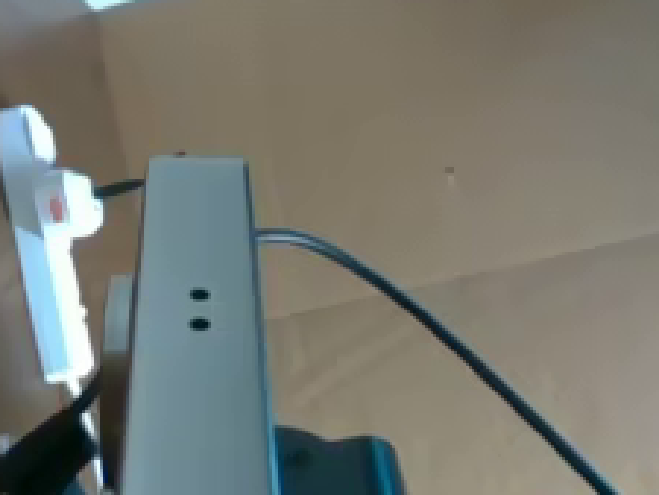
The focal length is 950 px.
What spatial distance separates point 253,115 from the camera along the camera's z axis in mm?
1103

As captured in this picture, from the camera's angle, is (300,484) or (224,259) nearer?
(224,259)

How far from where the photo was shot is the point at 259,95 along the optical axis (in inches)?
43.42

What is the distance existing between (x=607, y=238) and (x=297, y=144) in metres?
0.352

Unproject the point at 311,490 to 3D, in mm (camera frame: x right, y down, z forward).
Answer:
(-6, 65, 259)

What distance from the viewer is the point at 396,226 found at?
3.563 feet

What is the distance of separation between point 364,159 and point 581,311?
11.27 inches

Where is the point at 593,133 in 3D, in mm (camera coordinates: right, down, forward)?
(281, -125, 1077)

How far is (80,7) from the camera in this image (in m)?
1.074

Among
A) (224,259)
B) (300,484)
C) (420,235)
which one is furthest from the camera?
(420,235)

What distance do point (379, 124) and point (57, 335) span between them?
0.528 m

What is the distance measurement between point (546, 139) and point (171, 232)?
1008 millimetres

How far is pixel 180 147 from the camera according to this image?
111.0 cm

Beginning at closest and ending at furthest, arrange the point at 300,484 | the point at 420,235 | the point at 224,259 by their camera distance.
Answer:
1. the point at 224,259
2. the point at 300,484
3. the point at 420,235

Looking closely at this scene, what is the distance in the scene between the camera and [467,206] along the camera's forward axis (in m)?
1.082

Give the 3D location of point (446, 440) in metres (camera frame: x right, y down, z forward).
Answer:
(0.124, 0.211, 1.067)

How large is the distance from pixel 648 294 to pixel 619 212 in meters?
0.092

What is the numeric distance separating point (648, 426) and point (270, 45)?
58.7 centimetres

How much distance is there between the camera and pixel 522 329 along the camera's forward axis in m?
1.072

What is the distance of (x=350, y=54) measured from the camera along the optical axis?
1.099m

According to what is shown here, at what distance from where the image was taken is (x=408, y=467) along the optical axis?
1.068 m
